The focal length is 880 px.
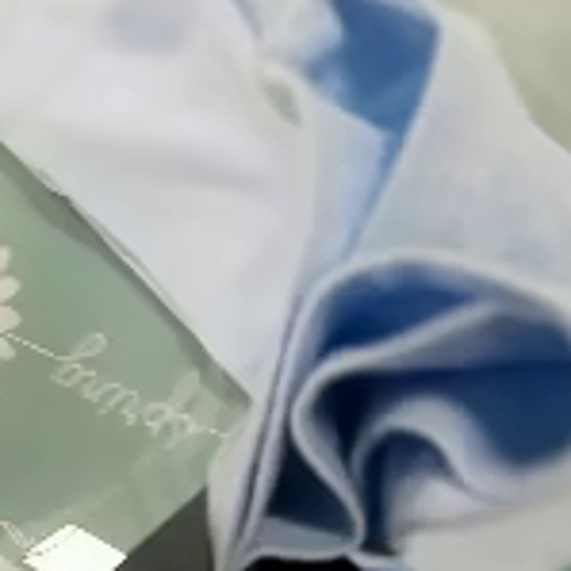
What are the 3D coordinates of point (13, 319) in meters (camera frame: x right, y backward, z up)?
(-0.160, -0.507, -0.020)

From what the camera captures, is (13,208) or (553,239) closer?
(553,239)

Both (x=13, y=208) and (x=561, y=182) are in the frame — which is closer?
(x=561, y=182)

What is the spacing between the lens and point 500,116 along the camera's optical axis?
14.40 inches

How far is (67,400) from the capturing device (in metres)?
0.490

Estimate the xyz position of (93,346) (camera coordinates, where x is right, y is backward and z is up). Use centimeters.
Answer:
(-10.6, -48.0, -3.4)

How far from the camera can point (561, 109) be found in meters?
0.366

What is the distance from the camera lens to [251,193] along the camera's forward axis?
1.379ft

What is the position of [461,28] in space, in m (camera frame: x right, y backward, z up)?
(0.072, -0.378, 0.106)

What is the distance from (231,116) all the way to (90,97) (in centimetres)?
8.9

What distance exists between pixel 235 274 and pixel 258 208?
0.034 metres

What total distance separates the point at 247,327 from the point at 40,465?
17.0 centimetres

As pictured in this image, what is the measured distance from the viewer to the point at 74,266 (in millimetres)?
483

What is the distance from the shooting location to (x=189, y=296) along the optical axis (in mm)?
442

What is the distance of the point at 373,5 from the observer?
0.390m

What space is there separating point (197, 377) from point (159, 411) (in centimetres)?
3.2

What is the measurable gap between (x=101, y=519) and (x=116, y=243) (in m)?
0.155

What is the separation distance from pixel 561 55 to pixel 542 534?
0.639 feet

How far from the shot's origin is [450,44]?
0.374m

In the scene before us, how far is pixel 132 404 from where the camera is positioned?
0.468 meters
